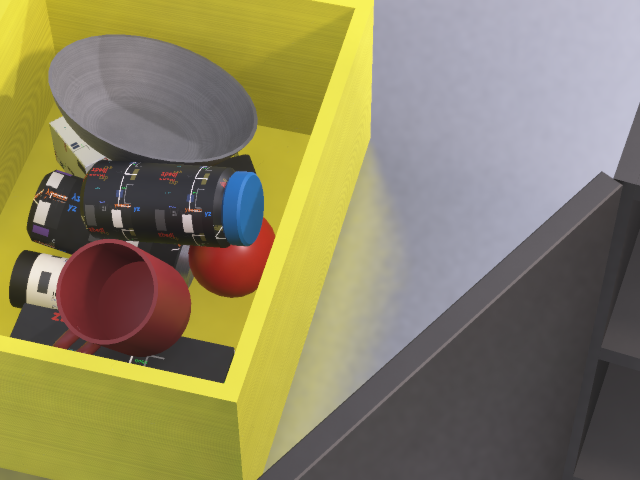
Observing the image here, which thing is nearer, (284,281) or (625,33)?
(284,281)

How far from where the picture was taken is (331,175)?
1.368 metres

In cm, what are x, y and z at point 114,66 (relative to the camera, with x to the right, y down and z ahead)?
(-17.3, -14.6, 145.0)

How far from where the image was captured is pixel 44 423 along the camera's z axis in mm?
1258

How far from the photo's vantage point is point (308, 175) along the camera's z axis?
4.230 feet

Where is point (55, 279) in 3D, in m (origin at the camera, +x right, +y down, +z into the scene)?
(-0.212, 0.032, 1.382)

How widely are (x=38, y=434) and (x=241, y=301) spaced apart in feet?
0.747

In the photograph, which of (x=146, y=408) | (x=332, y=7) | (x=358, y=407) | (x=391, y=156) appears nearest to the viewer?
(x=358, y=407)

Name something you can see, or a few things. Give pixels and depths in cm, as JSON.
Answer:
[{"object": "bowl", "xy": [151, 101], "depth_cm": 145.7}]

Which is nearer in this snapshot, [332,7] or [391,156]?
[332,7]

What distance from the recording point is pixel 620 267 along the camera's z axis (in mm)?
979

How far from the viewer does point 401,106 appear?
5.122ft

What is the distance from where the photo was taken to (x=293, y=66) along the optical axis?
147.2 cm

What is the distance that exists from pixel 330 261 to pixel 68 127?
0.830ft

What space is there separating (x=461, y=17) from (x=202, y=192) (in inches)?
17.60

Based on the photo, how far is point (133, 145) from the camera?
4.604 ft

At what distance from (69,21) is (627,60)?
0.513 metres

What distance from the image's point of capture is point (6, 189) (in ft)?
4.871
